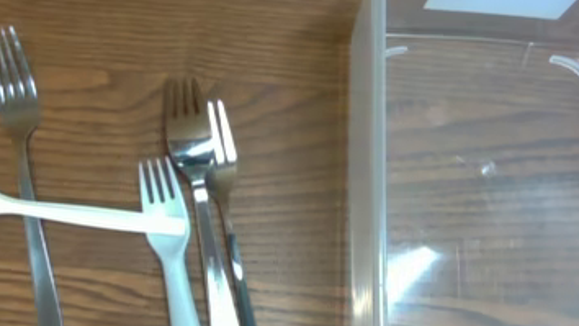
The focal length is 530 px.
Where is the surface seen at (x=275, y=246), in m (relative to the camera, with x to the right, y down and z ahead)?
(-0.008, 0.048, 0.302)

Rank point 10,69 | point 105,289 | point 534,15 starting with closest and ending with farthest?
point 105,289 < point 10,69 < point 534,15

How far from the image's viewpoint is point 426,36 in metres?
0.36

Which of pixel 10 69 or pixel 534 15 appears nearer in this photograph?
pixel 10 69

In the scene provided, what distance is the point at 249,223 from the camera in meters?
0.30

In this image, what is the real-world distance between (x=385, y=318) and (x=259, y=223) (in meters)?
0.12

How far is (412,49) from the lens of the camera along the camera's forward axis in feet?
1.16

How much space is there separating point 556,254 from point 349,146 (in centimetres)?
13.3

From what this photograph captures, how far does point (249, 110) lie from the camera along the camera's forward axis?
1.073ft

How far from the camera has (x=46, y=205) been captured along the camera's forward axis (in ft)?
0.94

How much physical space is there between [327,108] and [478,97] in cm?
9.4

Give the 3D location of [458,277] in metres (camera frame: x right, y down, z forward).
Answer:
(0.095, 0.065, 0.309)

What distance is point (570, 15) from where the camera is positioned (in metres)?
0.34

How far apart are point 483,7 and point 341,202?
0.460 feet

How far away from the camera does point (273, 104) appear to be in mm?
330

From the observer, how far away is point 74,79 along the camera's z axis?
12.60 inches

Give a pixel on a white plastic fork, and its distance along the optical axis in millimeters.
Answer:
[25,210], 285 millimeters

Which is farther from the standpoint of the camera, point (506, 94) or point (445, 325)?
point (506, 94)

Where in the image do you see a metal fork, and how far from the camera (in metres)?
(25,176), 0.295 metres
